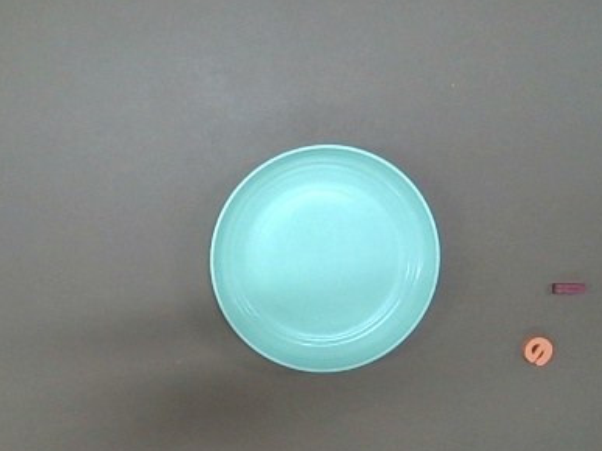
Width of the green plate greater than 3 in? Reply YES or NO.
YES
The green plate — depth, in inches? Leave out the unit.
21.1
